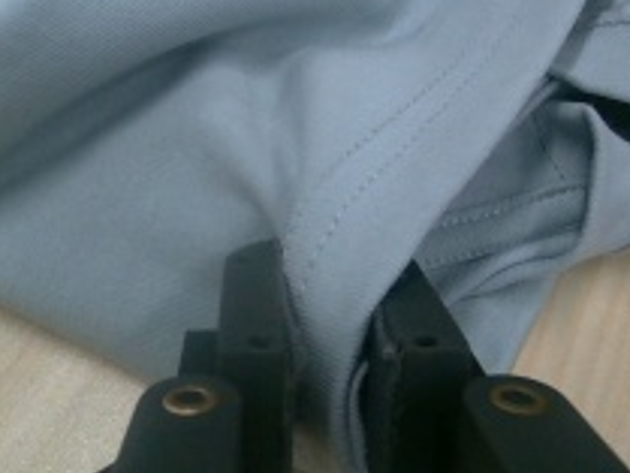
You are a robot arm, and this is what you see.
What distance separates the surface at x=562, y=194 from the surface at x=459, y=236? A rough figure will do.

19mm

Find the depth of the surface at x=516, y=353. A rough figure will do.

110mm

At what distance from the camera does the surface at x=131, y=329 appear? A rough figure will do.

97mm

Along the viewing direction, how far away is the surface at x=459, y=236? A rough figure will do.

111mm

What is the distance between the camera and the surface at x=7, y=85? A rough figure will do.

96mm

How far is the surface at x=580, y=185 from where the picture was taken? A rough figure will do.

113mm

